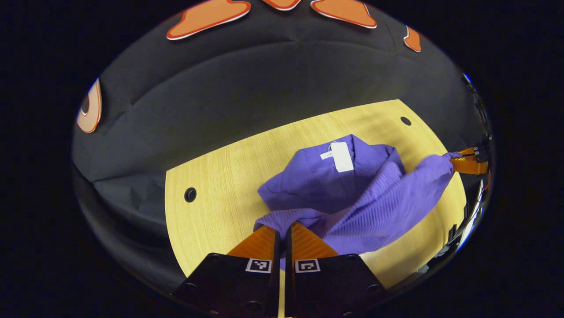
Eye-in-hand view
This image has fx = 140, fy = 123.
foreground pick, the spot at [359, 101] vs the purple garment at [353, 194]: The purple garment at [353, 194].
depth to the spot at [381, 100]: 0.444 meters.
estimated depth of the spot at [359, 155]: 0.363 meters.
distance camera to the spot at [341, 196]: 0.319 meters.
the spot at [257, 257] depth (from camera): 0.075 meters.
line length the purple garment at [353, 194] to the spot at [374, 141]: 0.230 meters.
